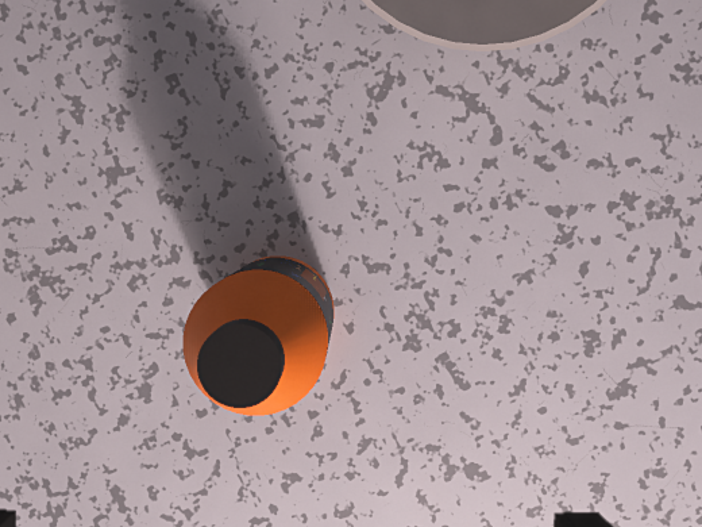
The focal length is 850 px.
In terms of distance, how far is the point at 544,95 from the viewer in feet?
1.419

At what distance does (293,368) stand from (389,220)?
0.137 metres

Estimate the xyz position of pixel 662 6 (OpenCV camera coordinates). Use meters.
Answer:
(0.154, -0.127, 0.429)

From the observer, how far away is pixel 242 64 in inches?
17.04

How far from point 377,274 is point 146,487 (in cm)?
16.7

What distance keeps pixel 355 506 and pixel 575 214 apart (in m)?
0.191

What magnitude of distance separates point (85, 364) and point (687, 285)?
12.40 inches

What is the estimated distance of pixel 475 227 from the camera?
438 mm

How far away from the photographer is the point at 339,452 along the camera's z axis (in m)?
0.448

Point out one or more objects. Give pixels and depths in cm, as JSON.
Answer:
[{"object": "bottle", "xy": [259, 335], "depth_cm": 29.7}]

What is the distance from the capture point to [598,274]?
1.441ft

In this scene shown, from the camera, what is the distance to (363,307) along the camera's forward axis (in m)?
0.442

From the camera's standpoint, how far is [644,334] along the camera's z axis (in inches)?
17.37

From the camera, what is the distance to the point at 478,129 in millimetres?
434

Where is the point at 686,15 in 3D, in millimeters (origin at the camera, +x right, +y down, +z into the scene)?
(166, -123, 429)
